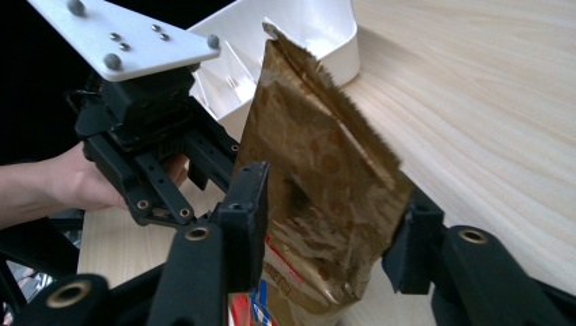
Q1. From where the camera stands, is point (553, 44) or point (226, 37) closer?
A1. point (553, 44)

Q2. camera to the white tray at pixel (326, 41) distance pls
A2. approx. 37.8 centimetres

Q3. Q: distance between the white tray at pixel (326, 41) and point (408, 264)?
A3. approx. 35.4 centimetres

